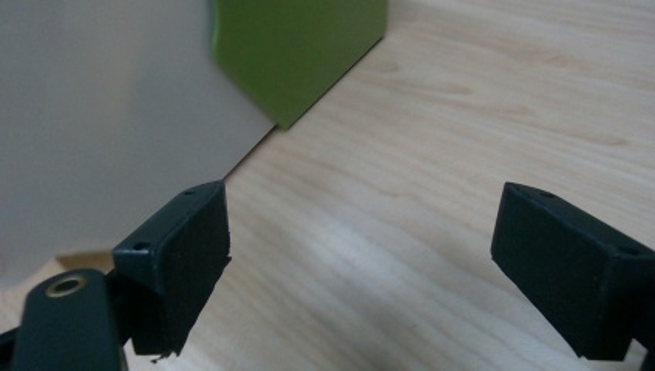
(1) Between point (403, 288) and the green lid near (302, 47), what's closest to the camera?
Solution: Point (403, 288).
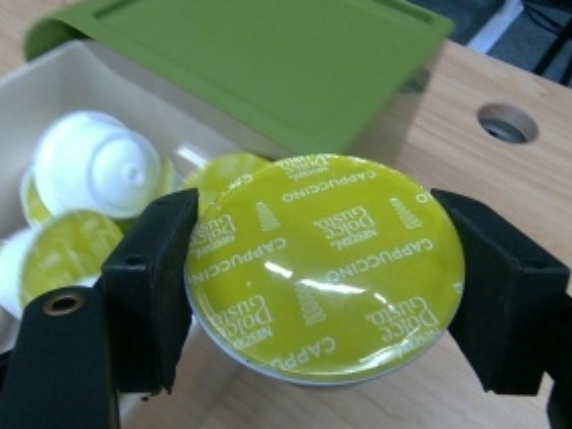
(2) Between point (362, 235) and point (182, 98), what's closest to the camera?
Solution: Point (362, 235).
